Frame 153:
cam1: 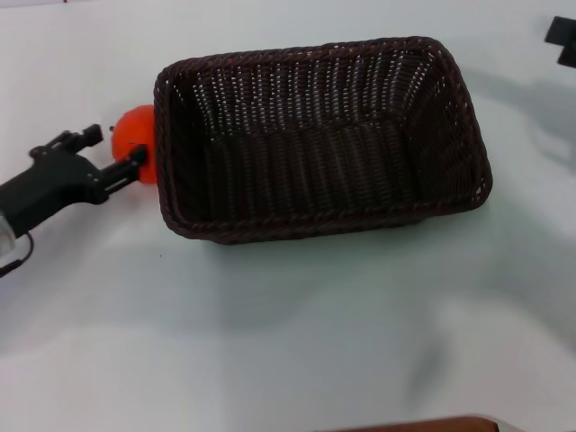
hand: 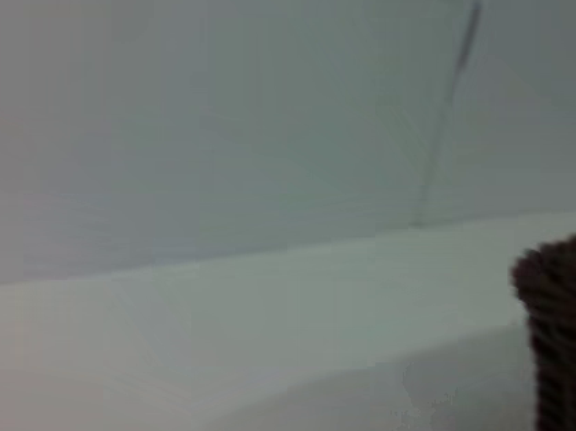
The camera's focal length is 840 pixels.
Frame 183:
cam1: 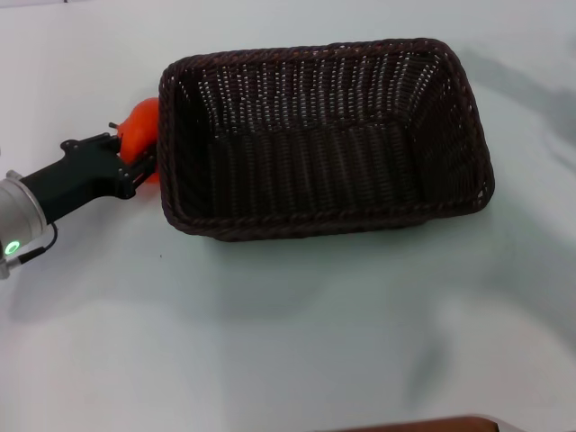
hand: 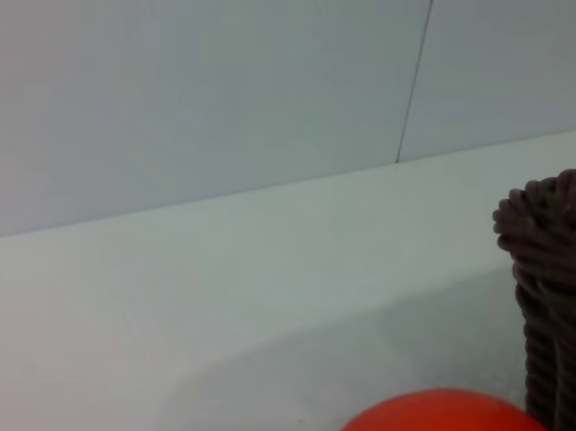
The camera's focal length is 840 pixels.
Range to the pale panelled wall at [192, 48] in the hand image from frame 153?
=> About 47 centimeters.
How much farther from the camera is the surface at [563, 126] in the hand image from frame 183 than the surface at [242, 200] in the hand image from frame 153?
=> 17 centimeters.
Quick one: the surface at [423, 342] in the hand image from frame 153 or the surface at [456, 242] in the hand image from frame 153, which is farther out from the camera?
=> The surface at [456, 242] in the hand image from frame 153.
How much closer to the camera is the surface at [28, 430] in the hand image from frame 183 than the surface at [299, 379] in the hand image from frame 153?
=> 10 centimeters.
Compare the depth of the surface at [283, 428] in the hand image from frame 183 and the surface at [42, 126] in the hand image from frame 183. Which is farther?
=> The surface at [42, 126] in the hand image from frame 183.
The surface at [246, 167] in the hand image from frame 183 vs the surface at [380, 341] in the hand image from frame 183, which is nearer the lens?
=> The surface at [380, 341] in the hand image from frame 183.
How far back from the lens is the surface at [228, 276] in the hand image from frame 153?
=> About 54 centimeters.
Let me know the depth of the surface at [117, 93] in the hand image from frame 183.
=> About 46 centimeters.
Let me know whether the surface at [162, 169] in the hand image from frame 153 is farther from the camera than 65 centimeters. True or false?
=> False.
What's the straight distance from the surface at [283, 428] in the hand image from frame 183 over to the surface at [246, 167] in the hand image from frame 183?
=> About 22 centimeters.
